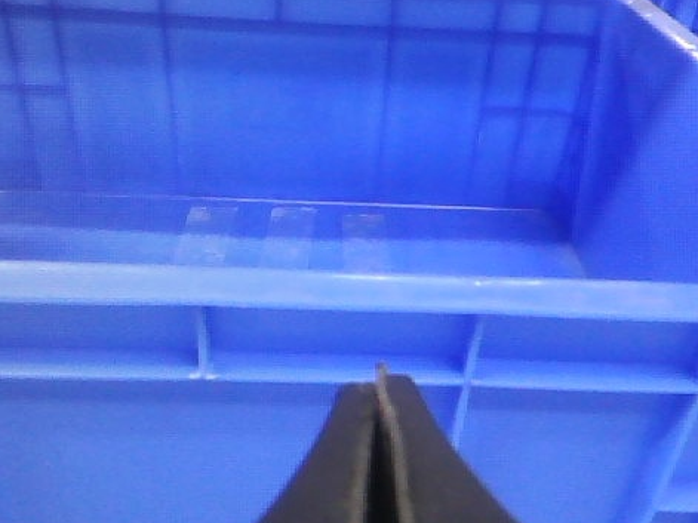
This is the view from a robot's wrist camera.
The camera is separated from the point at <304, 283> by 175 millimetres.
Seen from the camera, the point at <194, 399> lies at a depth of 196 millimetres.
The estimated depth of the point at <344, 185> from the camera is 490 millimetres.
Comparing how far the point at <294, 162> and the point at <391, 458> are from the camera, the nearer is the point at <391, 458>.
